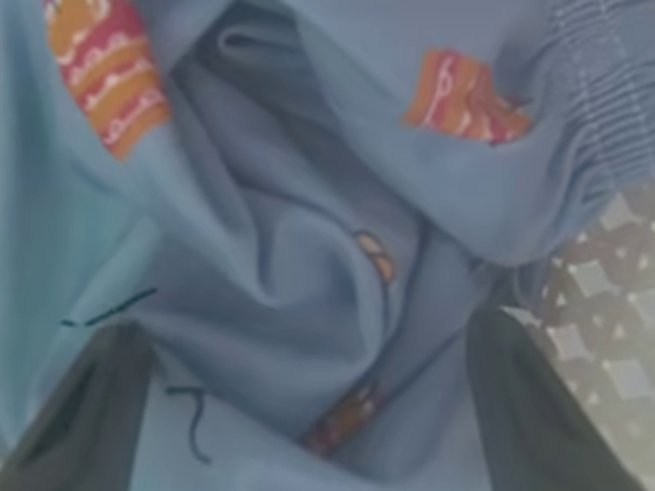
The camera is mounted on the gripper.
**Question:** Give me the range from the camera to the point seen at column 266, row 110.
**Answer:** It's roughly 3.9 in from the lens.

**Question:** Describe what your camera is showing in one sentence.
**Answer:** Crumpled blue fabric with orange and red patterned patches and stitched gathers lies in front of two dark, blurry gripper fingers, with a pale patterned surface at the right.

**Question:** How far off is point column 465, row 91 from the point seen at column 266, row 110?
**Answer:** Close to 1.0 in.

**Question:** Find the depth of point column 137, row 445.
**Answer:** Estimated at 3.7 in.

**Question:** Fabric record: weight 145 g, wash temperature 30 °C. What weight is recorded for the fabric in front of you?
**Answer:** 145 g

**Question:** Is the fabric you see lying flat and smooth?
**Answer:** No, it's crumpled.

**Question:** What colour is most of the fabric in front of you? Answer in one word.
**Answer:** Blue

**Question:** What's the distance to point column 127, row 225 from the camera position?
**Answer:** About 3.8 in.

